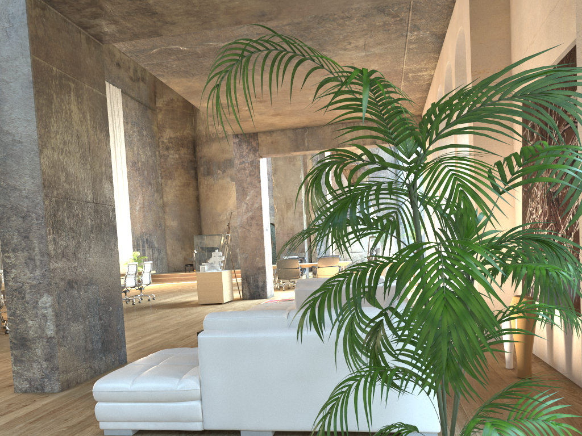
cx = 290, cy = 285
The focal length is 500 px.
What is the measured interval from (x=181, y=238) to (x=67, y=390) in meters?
23.3

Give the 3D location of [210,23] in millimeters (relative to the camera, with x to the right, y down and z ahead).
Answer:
(-760, -2477, 4718)

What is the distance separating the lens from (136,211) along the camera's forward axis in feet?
76.9

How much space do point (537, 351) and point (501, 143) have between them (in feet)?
6.87

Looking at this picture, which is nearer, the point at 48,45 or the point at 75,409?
the point at 75,409

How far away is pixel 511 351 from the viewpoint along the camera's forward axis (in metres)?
4.11

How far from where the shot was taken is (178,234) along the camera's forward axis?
26.8m

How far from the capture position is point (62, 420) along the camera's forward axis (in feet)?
11.2

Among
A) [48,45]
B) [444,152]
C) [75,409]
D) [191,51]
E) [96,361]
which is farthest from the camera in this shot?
[444,152]

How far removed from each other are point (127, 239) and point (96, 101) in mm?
18107

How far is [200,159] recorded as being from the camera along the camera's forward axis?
26441 millimetres

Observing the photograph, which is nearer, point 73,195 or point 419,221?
point 419,221

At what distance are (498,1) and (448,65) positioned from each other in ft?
5.92

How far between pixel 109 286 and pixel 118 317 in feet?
1.16

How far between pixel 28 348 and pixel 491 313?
401cm

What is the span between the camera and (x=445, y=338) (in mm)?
1289

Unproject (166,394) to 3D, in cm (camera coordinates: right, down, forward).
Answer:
(-73, 65, 294)

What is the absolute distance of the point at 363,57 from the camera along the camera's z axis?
7.30m

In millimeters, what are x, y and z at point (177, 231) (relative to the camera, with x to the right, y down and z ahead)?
(-6100, -2901, 26738)

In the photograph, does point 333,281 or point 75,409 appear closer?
point 333,281

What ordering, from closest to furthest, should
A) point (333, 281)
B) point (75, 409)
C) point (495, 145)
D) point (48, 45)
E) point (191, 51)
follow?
point (333, 281), point (75, 409), point (48, 45), point (495, 145), point (191, 51)

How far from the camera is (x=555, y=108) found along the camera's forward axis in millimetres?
1558

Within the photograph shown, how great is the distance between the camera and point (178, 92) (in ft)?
27.6
